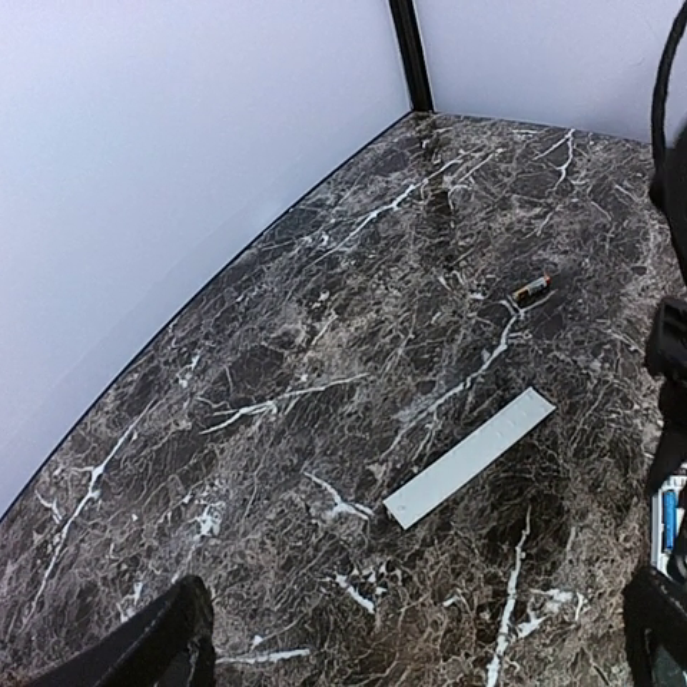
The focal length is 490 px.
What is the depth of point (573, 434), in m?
0.359
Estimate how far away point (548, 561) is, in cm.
30.1
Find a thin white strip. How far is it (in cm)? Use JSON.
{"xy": [483, 447], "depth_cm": 36.6}
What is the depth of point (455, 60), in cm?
77.7
